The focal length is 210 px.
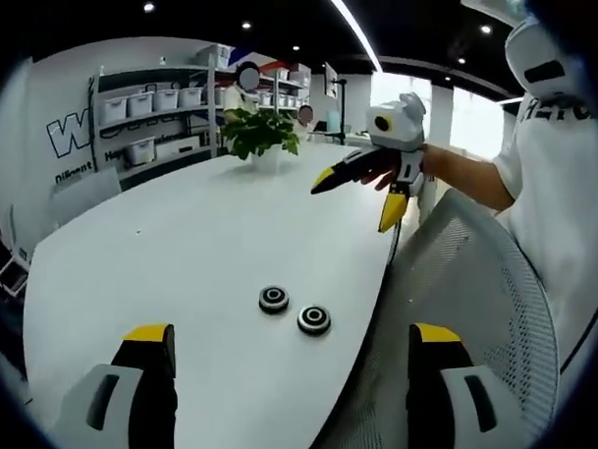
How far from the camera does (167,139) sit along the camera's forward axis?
2228 millimetres

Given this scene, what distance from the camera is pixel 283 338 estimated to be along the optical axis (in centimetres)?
23.8

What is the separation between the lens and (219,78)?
2380mm

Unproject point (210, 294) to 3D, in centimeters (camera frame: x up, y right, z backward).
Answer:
(-11.0, -14.1, -29.7)

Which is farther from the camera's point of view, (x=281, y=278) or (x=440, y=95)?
(x=440, y=95)

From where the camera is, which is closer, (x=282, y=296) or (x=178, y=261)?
(x=282, y=296)

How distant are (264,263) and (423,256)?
0.27 meters

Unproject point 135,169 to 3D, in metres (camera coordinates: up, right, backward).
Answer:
(0.563, -1.612, -1.546)

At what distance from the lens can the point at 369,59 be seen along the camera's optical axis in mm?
3646

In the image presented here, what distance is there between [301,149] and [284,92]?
332.9cm

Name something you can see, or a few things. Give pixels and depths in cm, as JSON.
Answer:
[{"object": "potted plant", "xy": [256, 136], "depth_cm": 83.1}]

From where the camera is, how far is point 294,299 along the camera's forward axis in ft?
0.98

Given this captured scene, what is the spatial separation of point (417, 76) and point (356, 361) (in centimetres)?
609.5

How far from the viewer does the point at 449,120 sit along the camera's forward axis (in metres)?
3.85

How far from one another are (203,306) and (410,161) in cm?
36.3

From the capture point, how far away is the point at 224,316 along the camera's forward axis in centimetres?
26.2

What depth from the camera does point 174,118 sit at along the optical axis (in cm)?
220.0

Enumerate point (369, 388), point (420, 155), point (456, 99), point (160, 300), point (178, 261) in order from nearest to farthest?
point (369, 388) → point (420, 155) → point (160, 300) → point (178, 261) → point (456, 99)
